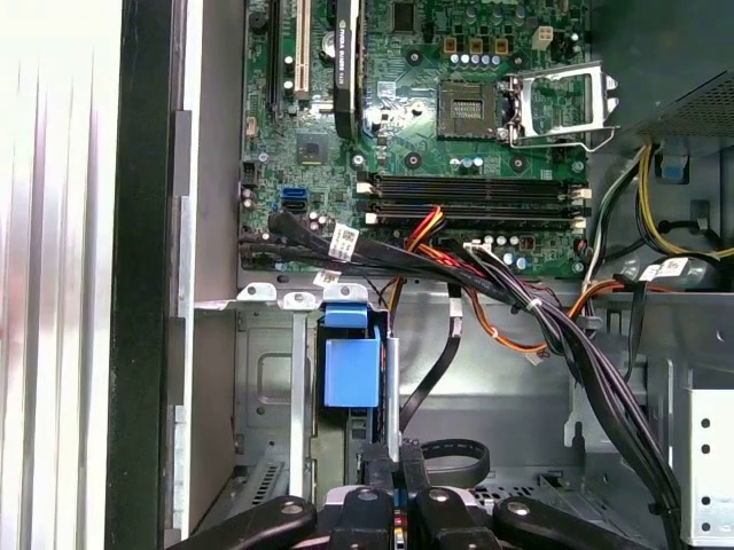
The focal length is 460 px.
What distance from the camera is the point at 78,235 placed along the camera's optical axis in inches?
13.06

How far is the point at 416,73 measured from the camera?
1.058 ft

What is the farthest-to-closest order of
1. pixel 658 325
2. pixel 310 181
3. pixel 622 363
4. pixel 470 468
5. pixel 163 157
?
pixel 310 181
pixel 622 363
pixel 658 325
pixel 470 468
pixel 163 157

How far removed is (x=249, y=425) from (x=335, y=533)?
0.249 meters

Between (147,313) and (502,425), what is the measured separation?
268 mm

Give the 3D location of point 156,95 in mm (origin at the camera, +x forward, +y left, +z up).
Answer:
(160, 74, 65)

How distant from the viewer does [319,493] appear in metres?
0.180

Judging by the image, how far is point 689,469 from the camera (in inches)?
6.95

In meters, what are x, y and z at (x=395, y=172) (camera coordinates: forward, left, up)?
(0.320, -0.021, 0.075)

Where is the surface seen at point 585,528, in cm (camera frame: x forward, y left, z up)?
(9.9, -4.9, -5.5)

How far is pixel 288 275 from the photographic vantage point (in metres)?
0.327

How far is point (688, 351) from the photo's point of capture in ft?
0.729

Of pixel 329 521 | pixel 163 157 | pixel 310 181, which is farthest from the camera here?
pixel 310 181

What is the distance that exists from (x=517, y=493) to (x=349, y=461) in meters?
0.190

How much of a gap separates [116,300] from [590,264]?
0.957ft

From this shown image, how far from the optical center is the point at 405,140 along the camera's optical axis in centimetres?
32.1

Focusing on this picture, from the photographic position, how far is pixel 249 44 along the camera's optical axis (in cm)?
32.0

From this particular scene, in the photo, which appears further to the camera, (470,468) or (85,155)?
(85,155)

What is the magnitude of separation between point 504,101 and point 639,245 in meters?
0.143

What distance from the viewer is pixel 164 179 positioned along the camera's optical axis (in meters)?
0.160

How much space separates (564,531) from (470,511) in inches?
0.82

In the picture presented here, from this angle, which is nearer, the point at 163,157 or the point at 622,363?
the point at 163,157

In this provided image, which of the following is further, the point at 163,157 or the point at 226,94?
the point at 226,94
